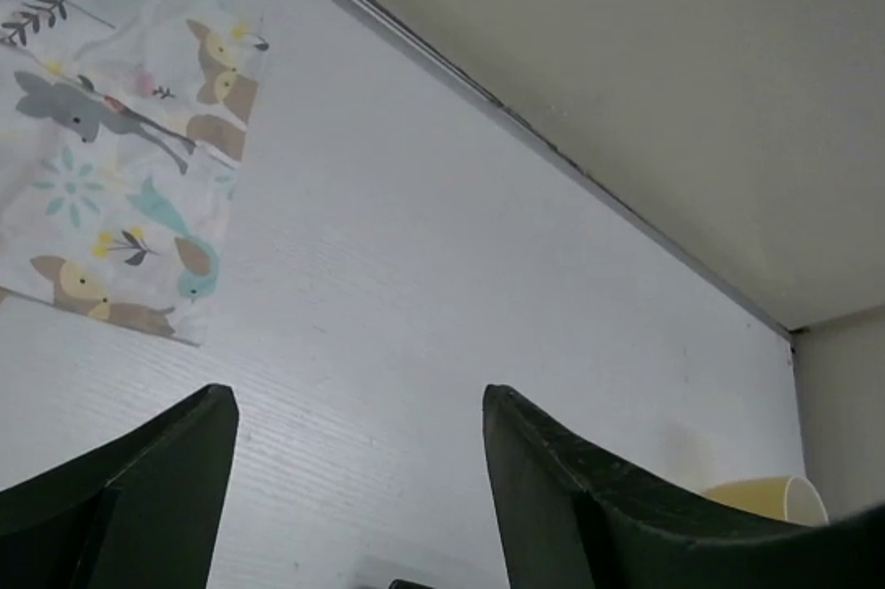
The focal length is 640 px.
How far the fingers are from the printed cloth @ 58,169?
About 11.0 inches.
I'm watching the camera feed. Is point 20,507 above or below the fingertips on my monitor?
Below.
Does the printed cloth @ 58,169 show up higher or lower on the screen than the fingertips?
Higher.
